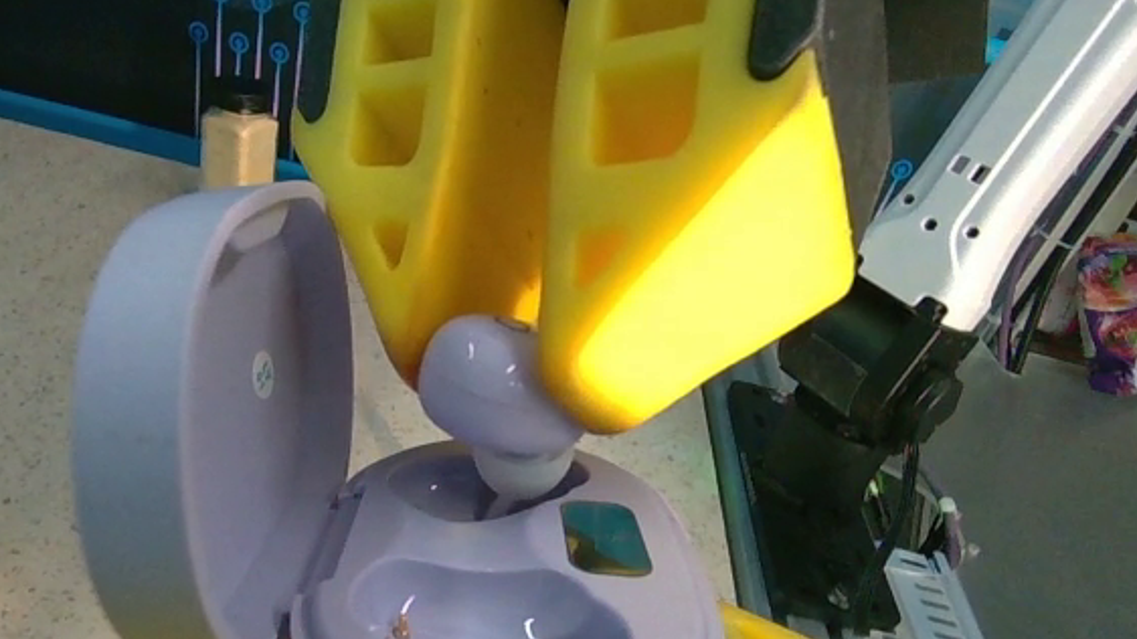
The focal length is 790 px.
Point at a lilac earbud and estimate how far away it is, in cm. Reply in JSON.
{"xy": [494, 395], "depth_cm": 7.8}
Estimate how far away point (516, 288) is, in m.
0.102
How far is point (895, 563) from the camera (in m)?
0.457
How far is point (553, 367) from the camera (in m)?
0.076
